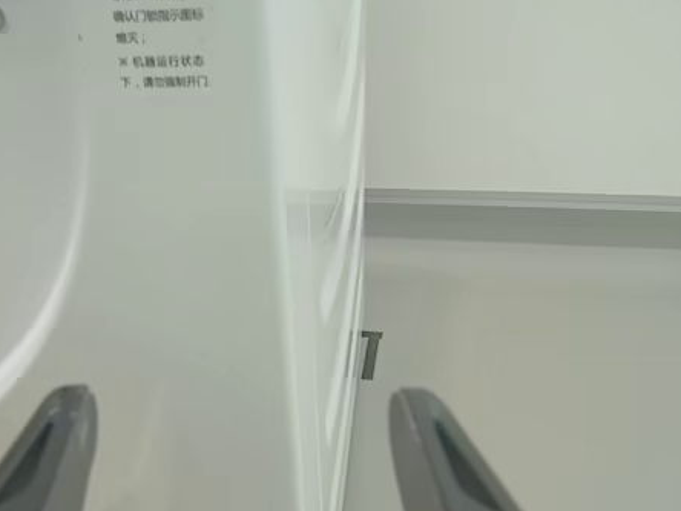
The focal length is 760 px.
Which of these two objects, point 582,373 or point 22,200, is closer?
point 22,200

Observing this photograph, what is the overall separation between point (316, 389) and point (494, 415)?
0.391 meters

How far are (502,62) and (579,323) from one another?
0.899 ft

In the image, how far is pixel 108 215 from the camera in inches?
10.07

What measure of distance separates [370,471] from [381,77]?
417 millimetres

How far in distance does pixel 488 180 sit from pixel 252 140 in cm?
69.0

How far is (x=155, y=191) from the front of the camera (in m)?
0.249

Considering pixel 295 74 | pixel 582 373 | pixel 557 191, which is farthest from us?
pixel 557 191

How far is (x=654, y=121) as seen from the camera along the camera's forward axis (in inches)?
33.26

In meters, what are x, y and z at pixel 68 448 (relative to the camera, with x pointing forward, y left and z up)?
(0.084, 0.032, -0.023)

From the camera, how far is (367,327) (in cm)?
80.9

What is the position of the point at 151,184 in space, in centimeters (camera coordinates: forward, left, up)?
(24.8, 6.2, 2.4)

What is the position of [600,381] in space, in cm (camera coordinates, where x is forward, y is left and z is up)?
(74.1, -23.7, -11.8)

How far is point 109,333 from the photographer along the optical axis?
0.284m

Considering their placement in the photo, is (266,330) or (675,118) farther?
(675,118)

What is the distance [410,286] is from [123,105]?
659 mm

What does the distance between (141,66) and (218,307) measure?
0.295 ft

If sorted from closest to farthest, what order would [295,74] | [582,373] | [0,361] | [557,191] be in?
[295,74]
[0,361]
[582,373]
[557,191]

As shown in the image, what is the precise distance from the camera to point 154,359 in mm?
290

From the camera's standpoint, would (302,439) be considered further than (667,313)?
No

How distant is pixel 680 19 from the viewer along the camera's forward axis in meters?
0.783

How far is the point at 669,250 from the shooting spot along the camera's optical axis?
93.3cm

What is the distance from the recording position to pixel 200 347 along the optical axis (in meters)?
0.286
